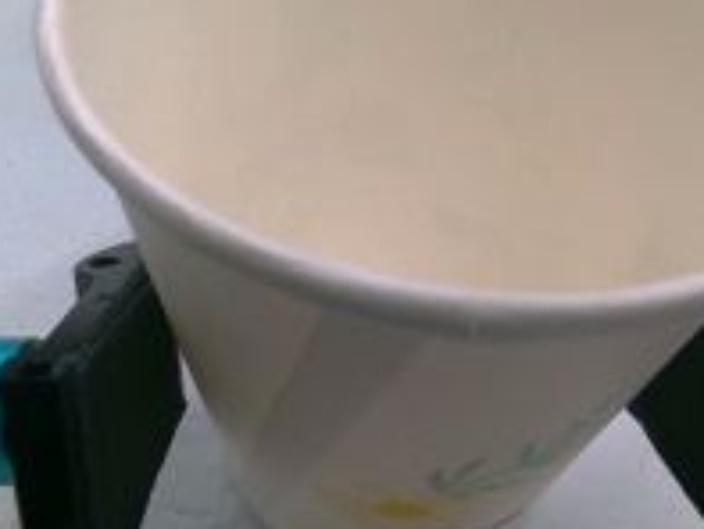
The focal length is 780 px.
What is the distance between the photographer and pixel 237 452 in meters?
0.085

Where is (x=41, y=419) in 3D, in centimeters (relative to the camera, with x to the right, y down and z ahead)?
(-2.8, 1.4, 6.8)

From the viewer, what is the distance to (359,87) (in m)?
0.093

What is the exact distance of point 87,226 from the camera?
151 millimetres

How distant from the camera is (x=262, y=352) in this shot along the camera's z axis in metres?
0.055

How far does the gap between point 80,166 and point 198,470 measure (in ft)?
0.247

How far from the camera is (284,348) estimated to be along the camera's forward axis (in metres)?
0.053

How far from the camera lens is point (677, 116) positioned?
7.6 cm

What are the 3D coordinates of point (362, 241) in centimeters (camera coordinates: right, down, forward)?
(0.1, -0.3, 10.6)

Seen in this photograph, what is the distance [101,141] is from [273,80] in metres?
0.043

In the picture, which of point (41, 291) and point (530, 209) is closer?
point (530, 209)

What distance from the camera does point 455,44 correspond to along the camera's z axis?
0.294 feet

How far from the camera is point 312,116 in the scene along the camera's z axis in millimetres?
94

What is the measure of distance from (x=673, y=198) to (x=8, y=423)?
6.5cm

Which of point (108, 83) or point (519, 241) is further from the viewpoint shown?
point (519, 241)
